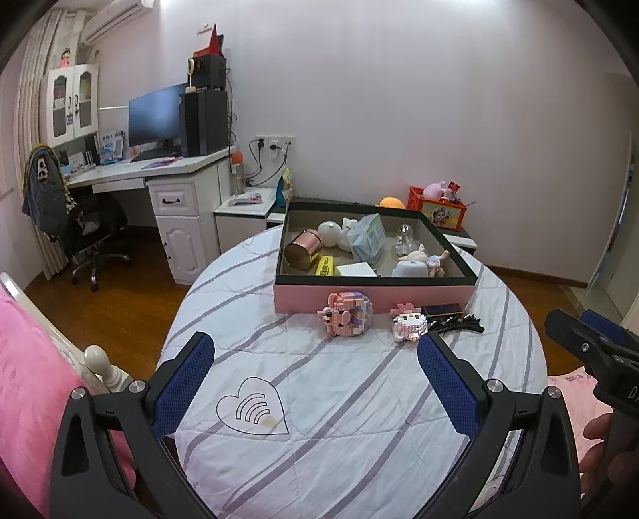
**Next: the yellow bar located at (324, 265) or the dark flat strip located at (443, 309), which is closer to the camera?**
dark flat strip

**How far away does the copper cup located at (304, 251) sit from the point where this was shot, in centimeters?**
35.1

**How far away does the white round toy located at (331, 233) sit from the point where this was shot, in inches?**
15.9

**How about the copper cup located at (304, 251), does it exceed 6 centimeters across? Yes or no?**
no

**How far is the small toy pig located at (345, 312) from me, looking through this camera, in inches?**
10.4

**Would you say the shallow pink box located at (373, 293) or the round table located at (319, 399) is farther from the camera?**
shallow pink box

